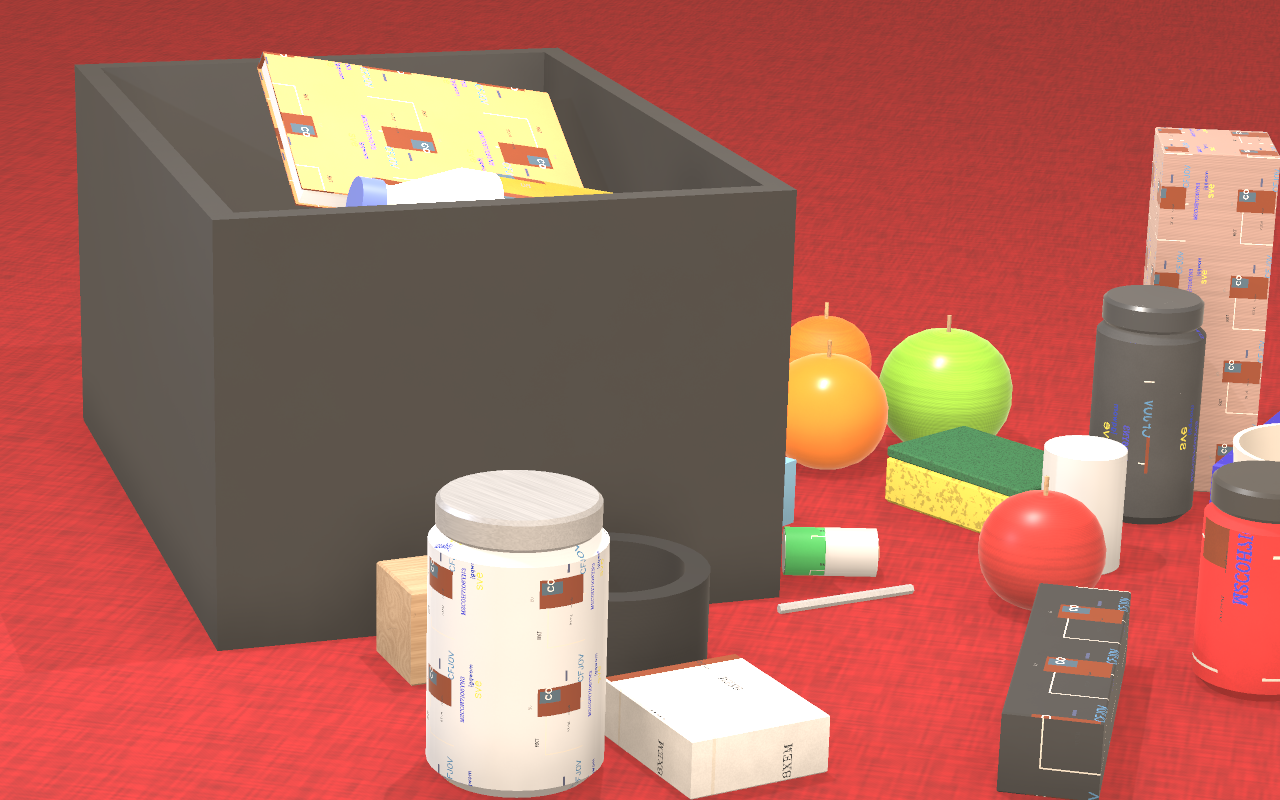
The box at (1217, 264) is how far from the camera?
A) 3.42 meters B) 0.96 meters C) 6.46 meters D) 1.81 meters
D
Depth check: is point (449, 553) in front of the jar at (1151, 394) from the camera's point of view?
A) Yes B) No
A
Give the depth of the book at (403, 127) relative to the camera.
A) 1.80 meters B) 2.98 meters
A
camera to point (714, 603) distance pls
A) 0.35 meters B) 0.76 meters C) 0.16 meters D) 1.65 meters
D
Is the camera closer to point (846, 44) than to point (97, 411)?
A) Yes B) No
B
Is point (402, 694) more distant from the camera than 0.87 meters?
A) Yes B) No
A
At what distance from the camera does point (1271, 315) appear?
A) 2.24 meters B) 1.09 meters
A
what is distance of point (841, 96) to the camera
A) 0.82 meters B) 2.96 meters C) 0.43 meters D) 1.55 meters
B
